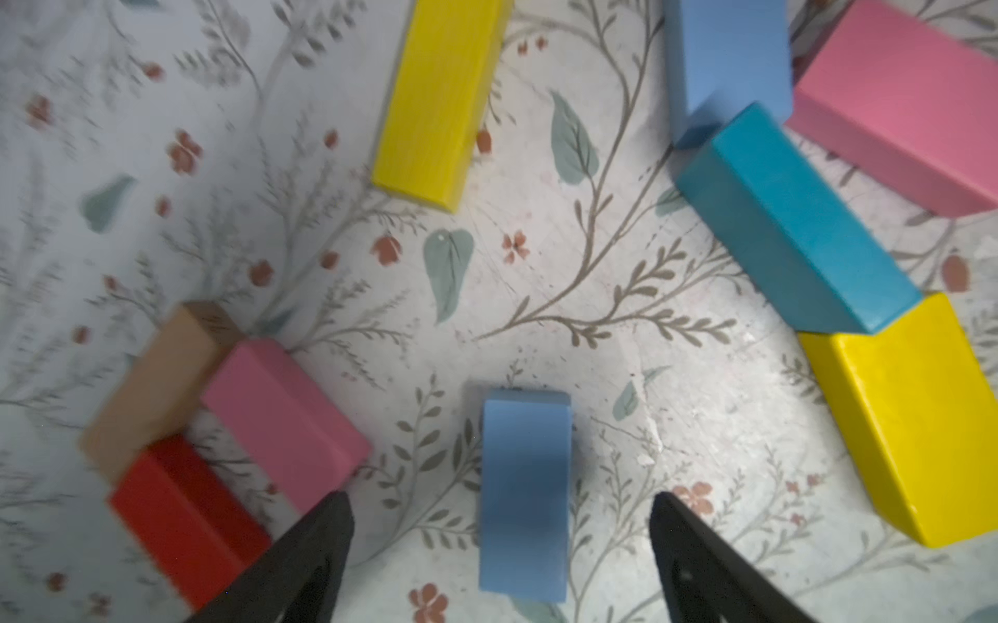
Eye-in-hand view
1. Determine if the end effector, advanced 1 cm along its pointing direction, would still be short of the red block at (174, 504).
yes
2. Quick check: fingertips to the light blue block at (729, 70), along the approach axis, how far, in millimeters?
Roughly 59 mm ahead of the tips.
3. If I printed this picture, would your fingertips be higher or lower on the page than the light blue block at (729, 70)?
The fingertips are lower in the picture.
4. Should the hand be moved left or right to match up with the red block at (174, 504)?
It's left for the red block at (174, 504).
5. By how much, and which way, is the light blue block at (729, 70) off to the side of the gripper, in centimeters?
Best guess: 6.8 cm right.
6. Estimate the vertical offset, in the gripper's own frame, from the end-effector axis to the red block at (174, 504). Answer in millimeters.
It's 37 mm down.
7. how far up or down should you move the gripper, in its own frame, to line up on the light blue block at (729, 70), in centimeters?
Go 10.0 cm up.
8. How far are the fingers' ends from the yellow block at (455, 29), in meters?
I estimate 0.139 m.
